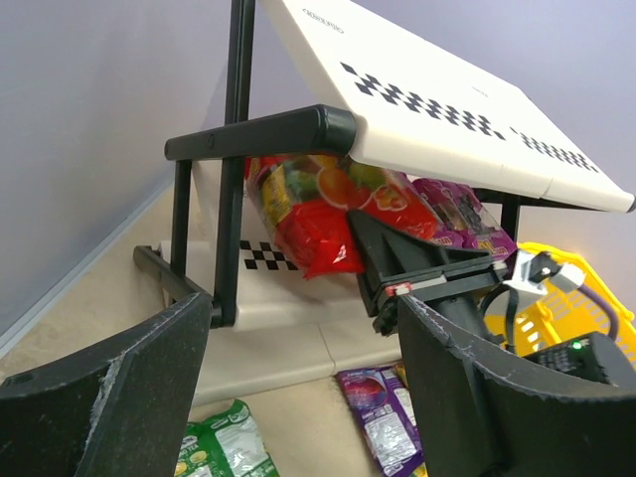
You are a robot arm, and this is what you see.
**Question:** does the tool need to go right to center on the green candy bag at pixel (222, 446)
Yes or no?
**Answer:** No.

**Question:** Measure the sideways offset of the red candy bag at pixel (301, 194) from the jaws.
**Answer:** Left: 10 millimetres.

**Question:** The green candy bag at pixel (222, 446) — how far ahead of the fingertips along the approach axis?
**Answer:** 42 millimetres.

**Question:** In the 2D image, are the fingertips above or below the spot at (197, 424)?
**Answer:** Above.

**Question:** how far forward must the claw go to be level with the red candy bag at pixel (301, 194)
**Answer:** 164 millimetres.

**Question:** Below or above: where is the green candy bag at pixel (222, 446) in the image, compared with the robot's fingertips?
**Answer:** Below.

